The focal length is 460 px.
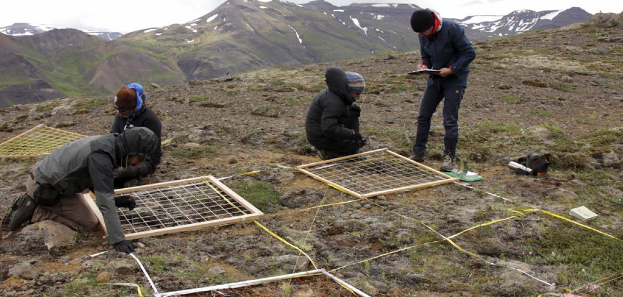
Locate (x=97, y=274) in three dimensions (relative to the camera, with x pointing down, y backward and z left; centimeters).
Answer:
(102, -375, 173)

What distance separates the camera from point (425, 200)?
18.8 ft

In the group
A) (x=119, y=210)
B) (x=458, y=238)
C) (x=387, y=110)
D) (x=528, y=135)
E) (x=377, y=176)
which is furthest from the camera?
(x=387, y=110)

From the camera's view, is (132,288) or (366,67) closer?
(132,288)

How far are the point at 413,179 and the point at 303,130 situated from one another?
10.7 ft

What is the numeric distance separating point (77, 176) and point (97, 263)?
104 cm

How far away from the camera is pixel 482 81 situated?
560 inches

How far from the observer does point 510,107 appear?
11260 millimetres

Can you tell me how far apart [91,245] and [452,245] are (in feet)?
11.6

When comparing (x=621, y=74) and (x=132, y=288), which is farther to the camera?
(x=621, y=74)

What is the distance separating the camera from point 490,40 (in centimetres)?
2470

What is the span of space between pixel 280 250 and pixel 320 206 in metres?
1.20

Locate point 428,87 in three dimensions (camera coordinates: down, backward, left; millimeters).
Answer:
(-913, -6773, -1742)

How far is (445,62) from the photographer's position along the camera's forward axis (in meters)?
6.51

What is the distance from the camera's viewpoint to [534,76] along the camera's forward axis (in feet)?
48.3

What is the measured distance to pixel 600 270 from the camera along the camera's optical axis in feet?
12.8

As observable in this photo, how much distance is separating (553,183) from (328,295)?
3.93 m

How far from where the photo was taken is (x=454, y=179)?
623 cm

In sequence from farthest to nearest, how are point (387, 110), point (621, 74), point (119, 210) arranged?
point (621, 74) > point (387, 110) > point (119, 210)

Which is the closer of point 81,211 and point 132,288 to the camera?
point 132,288

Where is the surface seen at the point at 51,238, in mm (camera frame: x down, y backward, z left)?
(847, -4342, 2439)

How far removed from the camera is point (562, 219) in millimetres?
4848

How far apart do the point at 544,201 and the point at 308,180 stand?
3.01 meters
